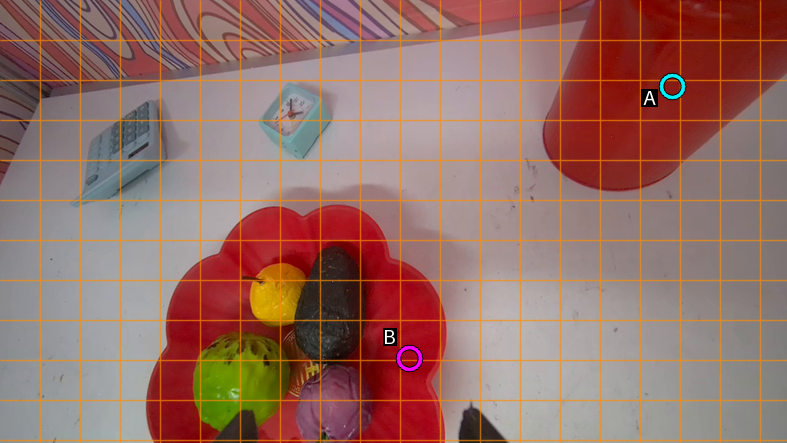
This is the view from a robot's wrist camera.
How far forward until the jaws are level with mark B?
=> 11.2 cm
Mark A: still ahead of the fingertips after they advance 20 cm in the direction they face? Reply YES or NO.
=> NO
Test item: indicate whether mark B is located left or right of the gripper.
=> right
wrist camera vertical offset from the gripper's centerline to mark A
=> 8.9 cm up
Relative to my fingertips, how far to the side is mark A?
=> 17.1 cm right
